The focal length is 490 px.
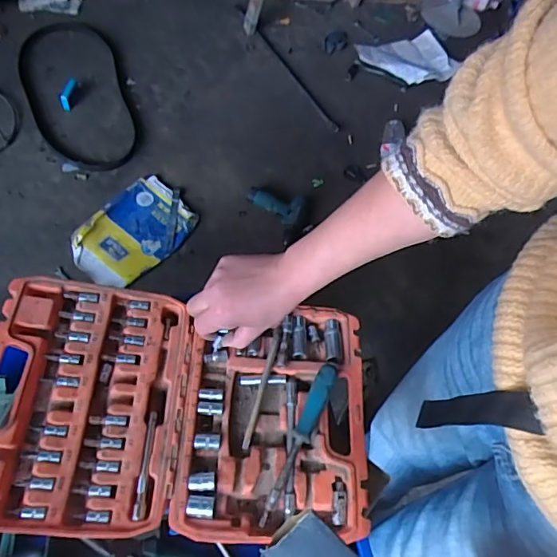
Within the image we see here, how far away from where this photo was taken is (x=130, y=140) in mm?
1421

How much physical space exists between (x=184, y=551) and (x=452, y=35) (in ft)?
7.312

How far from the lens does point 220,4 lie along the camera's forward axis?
161.7 cm

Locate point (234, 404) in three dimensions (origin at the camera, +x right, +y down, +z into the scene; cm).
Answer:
(-4.7, 13.5, 52.5)

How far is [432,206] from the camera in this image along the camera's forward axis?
39.0 centimetres

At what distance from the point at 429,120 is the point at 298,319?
0.269 meters

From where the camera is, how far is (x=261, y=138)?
1539 mm

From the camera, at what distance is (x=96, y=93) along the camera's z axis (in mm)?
1471

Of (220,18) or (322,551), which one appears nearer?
(322,551)

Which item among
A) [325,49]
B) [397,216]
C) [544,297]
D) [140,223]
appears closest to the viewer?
[544,297]

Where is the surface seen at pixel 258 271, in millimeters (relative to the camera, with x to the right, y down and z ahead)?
(-19, -7, 482)

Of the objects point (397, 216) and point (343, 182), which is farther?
point (343, 182)

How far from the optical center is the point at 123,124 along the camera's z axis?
143.5 cm

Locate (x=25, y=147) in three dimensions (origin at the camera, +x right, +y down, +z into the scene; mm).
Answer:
(-697, -361, 1350)

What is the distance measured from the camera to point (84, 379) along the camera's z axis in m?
0.493

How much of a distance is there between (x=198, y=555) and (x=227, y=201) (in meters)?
1.071

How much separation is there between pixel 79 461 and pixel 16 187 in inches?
42.41

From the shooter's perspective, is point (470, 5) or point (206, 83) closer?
point (206, 83)

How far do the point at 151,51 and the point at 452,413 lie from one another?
1478 mm

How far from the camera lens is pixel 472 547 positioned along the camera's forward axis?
54.2 cm

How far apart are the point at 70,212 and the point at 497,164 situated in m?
1.199

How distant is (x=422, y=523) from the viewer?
0.647m

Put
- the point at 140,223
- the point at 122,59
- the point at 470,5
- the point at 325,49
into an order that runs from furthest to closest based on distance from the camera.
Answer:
the point at 470,5 → the point at 325,49 → the point at 122,59 → the point at 140,223
